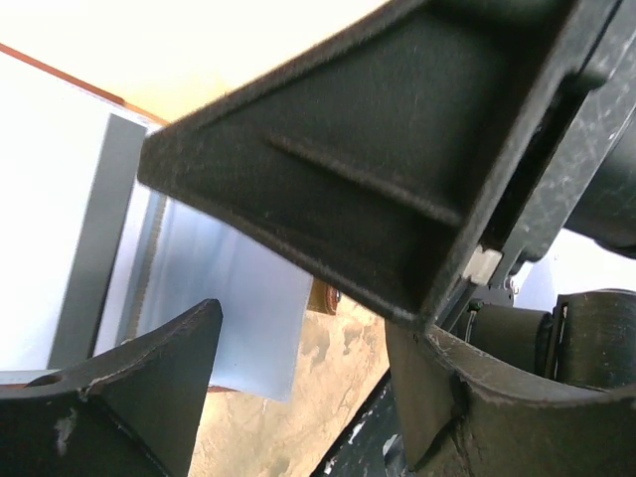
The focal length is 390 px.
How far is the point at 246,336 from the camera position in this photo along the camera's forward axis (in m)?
0.17

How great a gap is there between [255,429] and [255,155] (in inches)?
6.07

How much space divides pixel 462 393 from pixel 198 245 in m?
0.12

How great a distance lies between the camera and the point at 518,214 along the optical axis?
0.287ft

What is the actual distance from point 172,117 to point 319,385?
0.520 feet

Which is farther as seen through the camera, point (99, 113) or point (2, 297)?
point (99, 113)

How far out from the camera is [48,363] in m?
0.12

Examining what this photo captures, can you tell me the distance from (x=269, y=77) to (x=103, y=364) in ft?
0.23

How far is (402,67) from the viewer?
73 millimetres

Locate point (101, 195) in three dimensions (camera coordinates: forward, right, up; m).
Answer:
(0.130, -0.075, 0.016)

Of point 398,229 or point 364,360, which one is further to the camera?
point 364,360

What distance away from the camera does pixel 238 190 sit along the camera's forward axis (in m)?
0.09

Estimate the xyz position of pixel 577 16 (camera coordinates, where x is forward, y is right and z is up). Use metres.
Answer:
(0.057, 0.038, 0.034)

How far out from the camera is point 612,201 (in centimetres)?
9.5

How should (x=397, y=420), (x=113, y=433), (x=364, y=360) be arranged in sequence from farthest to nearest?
(x=397, y=420)
(x=364, y=360)
(x=113, y=433)

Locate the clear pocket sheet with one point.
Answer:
(224, 299)

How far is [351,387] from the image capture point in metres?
0.24

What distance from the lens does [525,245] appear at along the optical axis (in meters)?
0.09
